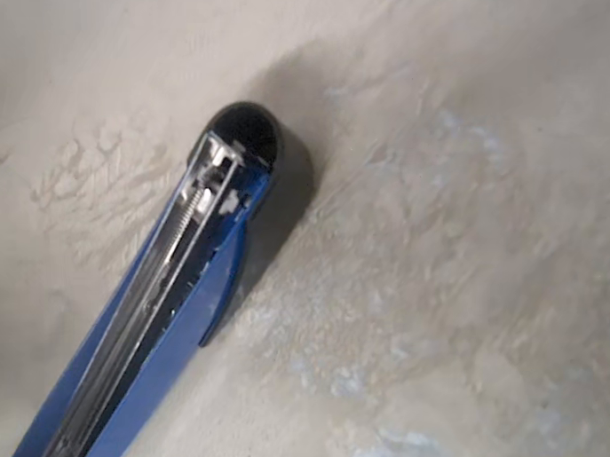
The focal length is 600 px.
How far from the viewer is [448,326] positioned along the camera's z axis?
5.95 inches

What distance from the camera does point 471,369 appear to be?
0.484 ft

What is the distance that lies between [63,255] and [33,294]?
0.075 feet

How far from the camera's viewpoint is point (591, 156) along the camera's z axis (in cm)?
14.2

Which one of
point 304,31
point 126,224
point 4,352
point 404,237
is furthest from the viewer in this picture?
point 4,352

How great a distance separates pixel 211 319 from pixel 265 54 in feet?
0.251

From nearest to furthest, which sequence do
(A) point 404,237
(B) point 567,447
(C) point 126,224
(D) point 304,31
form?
(B) point 567,447 → (A) point 404,237 → (D) point 304,31 → (C) point 126,224

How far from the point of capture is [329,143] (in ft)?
0.563

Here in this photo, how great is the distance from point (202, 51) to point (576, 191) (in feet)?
0.383

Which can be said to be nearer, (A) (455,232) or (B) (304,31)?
(A) (455,232)

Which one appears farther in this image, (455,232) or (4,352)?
(4,352)

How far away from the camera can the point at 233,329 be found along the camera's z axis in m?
0.179

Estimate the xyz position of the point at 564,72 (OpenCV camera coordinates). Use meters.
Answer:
(0.056, -0.032, 0.147)

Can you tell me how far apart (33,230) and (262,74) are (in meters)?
0.115

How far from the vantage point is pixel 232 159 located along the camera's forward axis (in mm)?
149

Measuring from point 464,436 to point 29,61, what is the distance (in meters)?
0.212

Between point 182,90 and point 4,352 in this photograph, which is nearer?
point 182,90

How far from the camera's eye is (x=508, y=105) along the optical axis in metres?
0.152

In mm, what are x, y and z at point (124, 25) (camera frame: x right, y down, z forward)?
(-67, -69, 216)

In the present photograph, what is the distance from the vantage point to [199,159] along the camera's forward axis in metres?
0.156

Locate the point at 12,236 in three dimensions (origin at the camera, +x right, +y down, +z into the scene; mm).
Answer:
(-123, 3, 235)

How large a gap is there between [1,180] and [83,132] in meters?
0.053

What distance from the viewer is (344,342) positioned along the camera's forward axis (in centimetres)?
16.3
